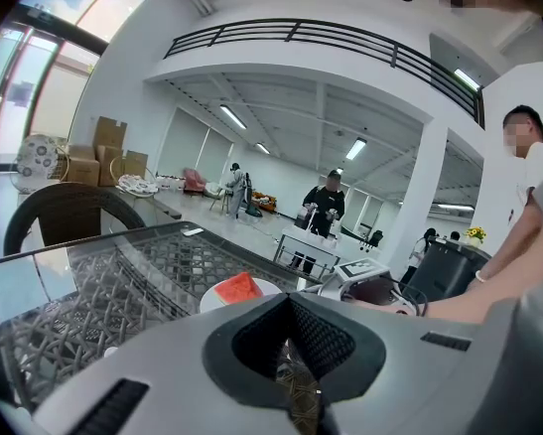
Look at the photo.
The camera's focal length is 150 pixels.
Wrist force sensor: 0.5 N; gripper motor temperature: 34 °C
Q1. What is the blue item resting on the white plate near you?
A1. The item on the white plate is red-orange, not blue, and looks like a slice of something.

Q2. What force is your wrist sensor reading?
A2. 0.5 N

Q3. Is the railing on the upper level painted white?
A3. No, it's black.

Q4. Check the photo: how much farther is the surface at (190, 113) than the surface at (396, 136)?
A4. Approx. 1.6 m

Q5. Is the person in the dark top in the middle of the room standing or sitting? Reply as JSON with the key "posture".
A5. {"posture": "standing"}

